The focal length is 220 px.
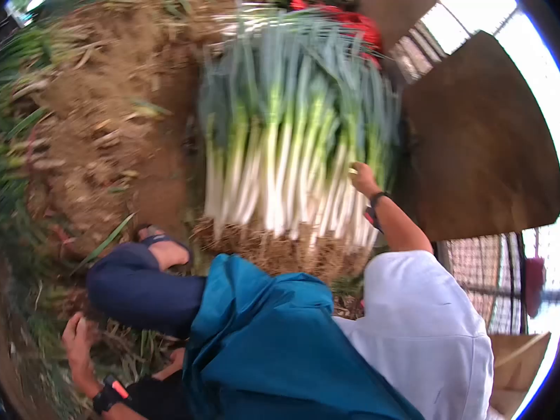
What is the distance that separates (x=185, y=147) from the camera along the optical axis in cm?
81.4

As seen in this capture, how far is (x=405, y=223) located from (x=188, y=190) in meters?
0.741

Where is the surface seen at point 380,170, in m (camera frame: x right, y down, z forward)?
(0.400, -0.154, 0.772)

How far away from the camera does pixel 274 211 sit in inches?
25.80

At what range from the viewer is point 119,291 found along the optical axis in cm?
32.1

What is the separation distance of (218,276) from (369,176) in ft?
1.559

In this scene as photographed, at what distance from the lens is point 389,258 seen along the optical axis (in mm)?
307

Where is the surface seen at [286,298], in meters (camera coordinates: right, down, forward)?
(0.014, 0.159, 0.365)

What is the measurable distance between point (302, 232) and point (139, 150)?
0.749 metres

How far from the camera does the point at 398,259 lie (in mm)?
296

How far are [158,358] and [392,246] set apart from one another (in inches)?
36.35

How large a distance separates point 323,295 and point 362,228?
0.421 meters

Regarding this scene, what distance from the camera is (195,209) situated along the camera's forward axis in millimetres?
768

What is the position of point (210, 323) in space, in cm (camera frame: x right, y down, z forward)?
(-12.4, 21.0, 34.0)

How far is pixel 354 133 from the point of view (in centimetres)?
70.4

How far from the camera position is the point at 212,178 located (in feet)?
2.437

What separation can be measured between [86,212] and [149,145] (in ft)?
1.309

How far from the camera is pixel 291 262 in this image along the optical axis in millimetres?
715
